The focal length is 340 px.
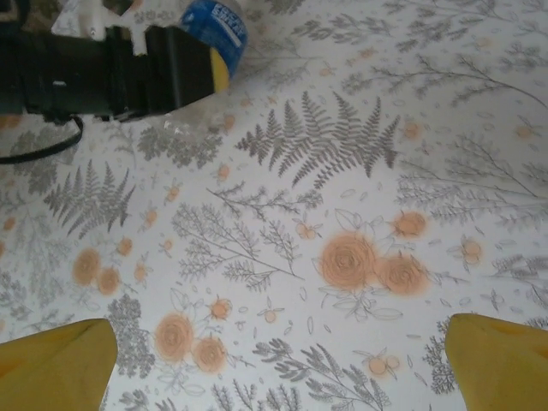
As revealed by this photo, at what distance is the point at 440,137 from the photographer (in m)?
0.269

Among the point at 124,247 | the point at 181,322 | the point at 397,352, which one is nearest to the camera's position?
the point at 397,352

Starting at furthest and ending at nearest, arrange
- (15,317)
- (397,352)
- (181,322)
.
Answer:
1. (15,317)
2. (181,322)
3. (397,352)

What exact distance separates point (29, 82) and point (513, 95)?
13.73 inches

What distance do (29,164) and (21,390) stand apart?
0.526 metres

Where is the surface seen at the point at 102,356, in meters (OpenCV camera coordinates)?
(-0.046, 0.040, 0.087)

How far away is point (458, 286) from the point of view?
0.762 feet

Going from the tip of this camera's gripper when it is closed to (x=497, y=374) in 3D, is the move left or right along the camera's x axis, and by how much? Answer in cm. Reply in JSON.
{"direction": "right", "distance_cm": 4.8}

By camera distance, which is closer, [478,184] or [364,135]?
[478,184]

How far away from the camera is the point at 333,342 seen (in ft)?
0.826

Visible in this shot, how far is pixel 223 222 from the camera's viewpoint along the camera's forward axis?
0.322m

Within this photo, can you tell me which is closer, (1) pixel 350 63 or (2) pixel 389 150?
(2) pixel 389 150

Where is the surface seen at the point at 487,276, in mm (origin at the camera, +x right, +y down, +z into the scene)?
(145, 49, 227)

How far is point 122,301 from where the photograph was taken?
0.338 metres

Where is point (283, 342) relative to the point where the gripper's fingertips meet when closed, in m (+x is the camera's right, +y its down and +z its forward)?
(0.005, 0.073, 0.172)

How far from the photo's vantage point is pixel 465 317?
0.086m

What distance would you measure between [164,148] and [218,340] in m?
0.219

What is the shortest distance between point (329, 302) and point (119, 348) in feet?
0.697

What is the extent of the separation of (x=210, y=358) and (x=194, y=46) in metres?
0.254

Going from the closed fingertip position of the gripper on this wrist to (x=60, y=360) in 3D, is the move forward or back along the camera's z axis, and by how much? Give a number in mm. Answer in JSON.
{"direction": "back", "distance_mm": 22}

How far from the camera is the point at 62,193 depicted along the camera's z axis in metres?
0.427

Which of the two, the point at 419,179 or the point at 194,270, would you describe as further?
the point at 194,270

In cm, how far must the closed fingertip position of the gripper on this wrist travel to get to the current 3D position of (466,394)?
5.1

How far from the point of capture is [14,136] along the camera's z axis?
20.33 inches

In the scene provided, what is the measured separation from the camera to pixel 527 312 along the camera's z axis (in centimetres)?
21.3

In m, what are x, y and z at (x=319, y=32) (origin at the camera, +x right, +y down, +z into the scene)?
(0.045, -0.181, 0.349)
